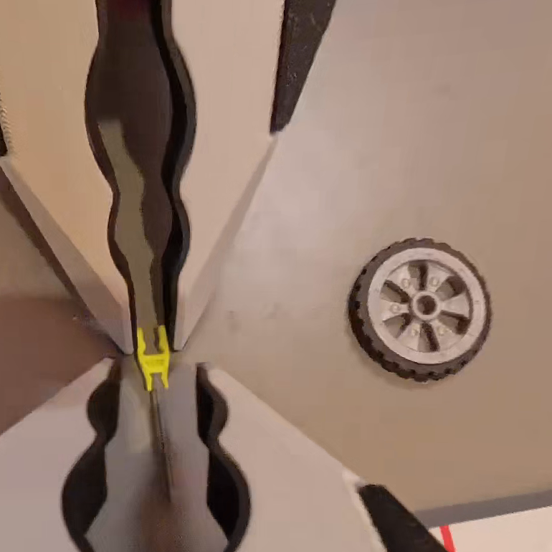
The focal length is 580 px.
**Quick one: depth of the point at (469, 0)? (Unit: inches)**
10.1 inches

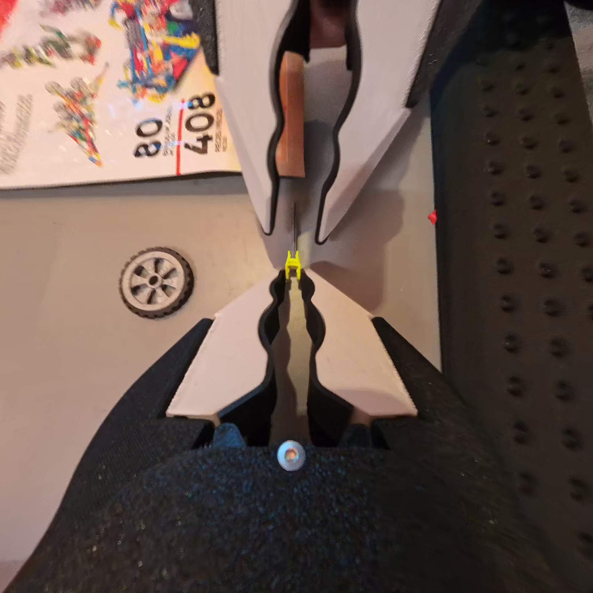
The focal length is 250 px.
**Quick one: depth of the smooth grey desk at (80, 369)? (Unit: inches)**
6.0 inches

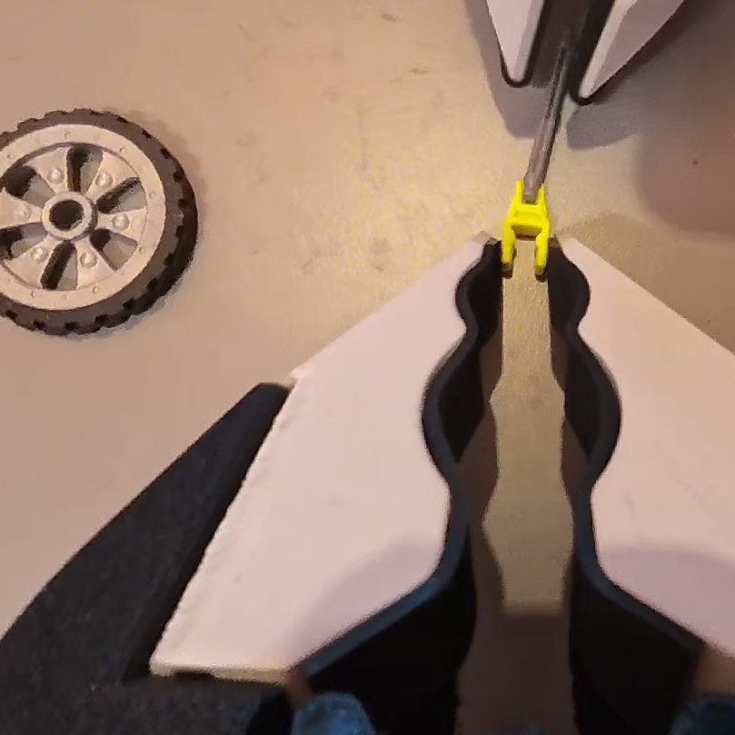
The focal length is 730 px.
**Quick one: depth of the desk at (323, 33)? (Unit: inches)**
6.5 inches

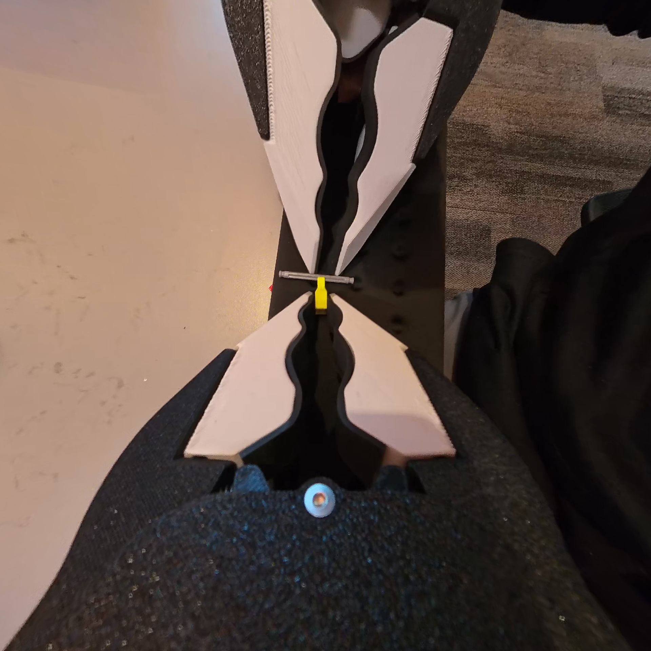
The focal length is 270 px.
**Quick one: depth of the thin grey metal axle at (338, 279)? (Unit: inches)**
5.9 inches

